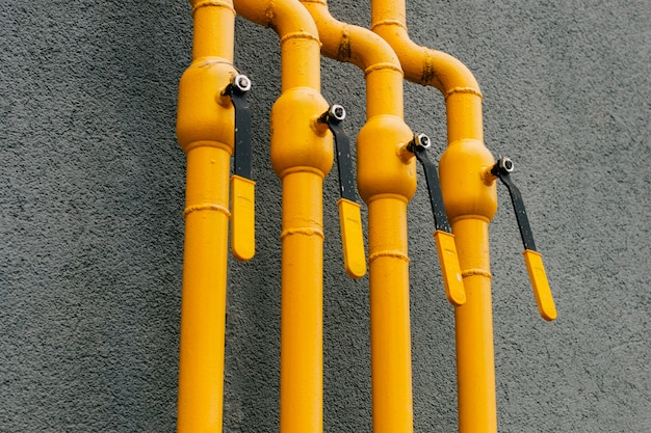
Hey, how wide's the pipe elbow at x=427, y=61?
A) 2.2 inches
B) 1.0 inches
A) 2.2 inches
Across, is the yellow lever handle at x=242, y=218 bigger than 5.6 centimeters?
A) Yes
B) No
B) No
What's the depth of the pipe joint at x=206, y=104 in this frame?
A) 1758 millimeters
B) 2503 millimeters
A) 1758 millimeters
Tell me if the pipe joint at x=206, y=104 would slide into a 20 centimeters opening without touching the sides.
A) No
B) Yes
B) Yes
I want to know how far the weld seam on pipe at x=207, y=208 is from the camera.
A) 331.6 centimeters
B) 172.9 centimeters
B) 172.9 centimeters
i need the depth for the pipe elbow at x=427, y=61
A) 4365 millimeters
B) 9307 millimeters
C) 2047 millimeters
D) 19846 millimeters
C) 2047 millimeters
